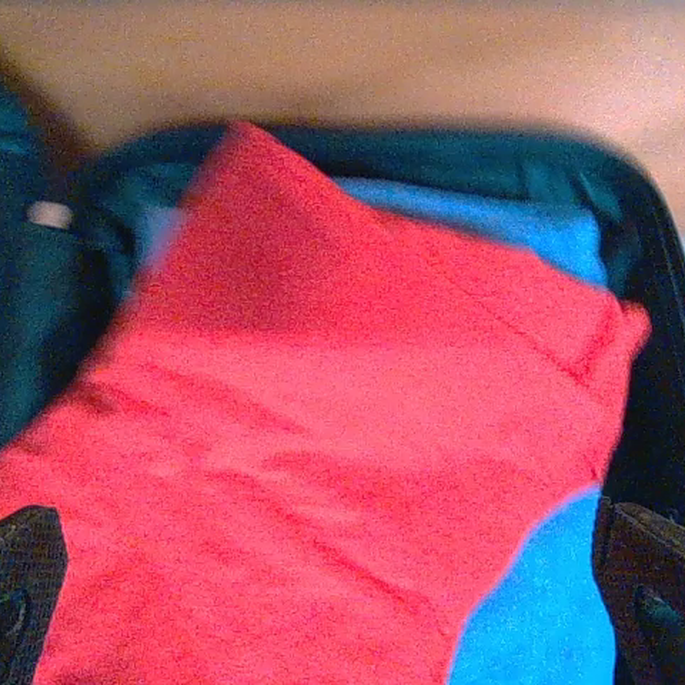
### The luggage at (661,286) stays where it is. Does the red garment at (333,428) need to move up or down in the image to get there?
Up.

### Would a 0.1 m advance of the gripper push its fingertips past the spot where they're even with the luggage at (661,286)?
No.

### With respect to the red garment at (333,428), is the luggage at (661,286) on the right or the left as seen in the photo?
Right.

### Would the fingertips overshoot the red garment at (333,428) if the gripper advanced 0.08 m?
No.

